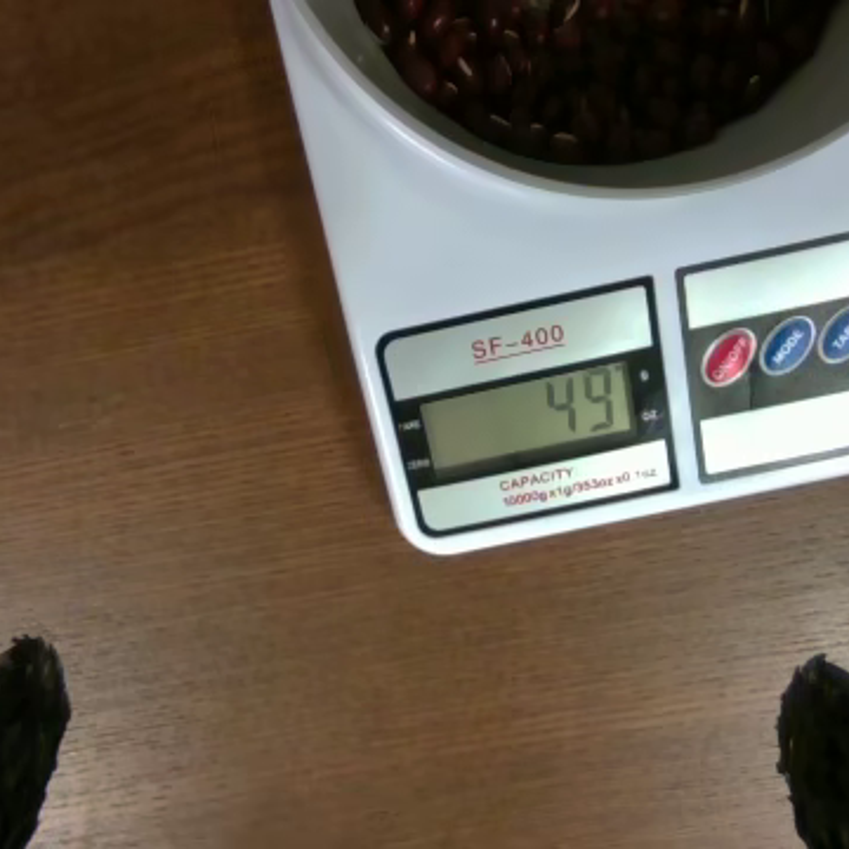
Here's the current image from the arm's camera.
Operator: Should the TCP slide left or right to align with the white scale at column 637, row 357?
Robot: right
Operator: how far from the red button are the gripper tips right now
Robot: ~12.9 centimeters
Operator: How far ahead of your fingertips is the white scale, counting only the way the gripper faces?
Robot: ~10.6 centimeters
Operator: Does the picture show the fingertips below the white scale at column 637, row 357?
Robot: yes
